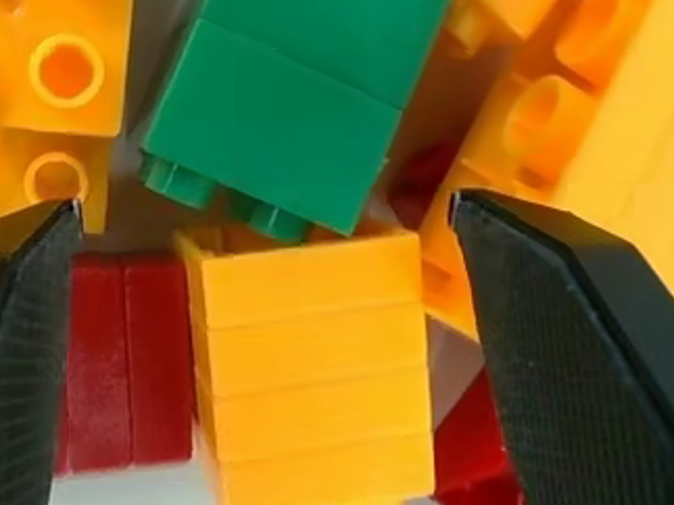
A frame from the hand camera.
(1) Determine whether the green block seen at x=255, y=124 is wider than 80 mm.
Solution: no
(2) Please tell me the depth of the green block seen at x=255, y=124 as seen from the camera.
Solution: 0.111 m
